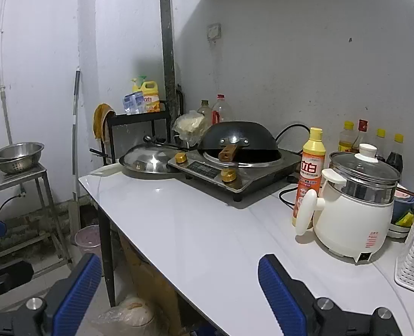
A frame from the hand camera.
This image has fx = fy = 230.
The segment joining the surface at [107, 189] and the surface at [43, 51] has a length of 1272 millimeters.
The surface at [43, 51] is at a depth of 1174 millimeters.
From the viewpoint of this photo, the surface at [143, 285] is 928 millimeters away.
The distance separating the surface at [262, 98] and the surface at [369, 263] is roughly 771 millimeters.
